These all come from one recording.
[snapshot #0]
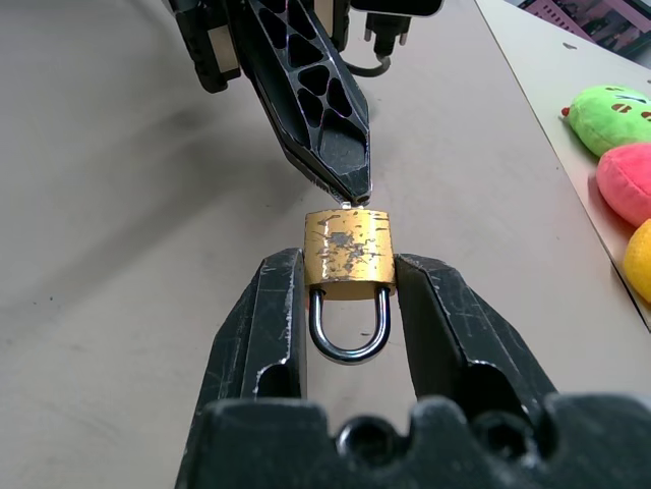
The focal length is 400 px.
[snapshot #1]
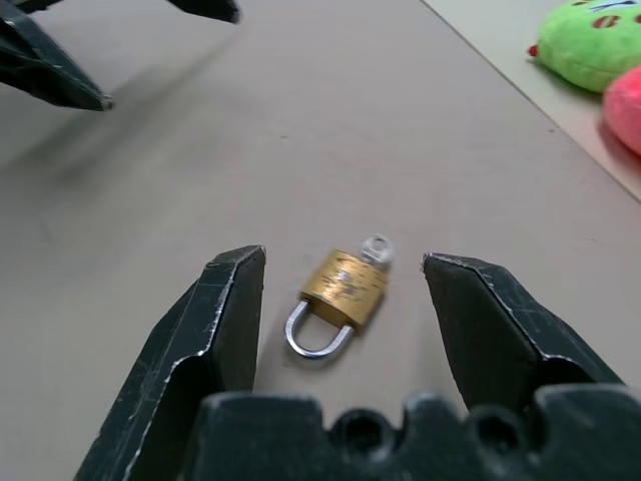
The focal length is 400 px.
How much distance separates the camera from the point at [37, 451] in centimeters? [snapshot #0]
Roughly 10.6 cm.

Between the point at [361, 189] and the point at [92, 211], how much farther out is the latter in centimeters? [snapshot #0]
Roughly 3.7 cm.

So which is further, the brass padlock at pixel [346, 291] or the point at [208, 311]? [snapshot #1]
The brass padlock at pixel [346, 291].

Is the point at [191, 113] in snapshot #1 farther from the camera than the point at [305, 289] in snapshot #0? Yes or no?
Yes.

